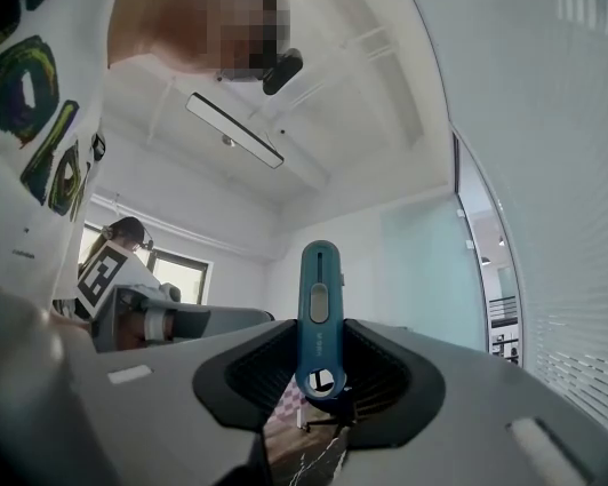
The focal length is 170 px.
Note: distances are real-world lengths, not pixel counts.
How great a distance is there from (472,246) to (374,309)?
122.5 centimetres

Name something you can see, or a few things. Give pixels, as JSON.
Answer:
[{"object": "knife", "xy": [320, 315]}]

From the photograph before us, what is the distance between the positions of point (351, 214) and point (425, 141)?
62.64 inches

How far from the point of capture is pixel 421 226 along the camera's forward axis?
1.636 meters

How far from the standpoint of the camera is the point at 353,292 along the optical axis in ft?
6.526

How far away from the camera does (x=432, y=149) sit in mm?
1788

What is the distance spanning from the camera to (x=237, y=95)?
1703 millimetres

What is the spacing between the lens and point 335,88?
1.640 meters

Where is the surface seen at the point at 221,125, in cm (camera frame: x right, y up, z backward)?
(-88.1, 118.9, -149.5)

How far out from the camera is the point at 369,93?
1.544m

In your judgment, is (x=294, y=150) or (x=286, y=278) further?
(x=286, y=278)

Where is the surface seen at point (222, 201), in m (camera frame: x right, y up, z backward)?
(-1.429, 0.701, -2.851)

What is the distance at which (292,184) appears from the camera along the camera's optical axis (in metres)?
3.184

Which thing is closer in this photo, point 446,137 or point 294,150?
point 446,137

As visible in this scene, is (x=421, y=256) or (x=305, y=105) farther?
(x=305, y=105)

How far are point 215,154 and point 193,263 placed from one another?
1.812 meters

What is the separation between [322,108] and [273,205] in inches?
84.87

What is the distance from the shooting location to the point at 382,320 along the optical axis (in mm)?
1644
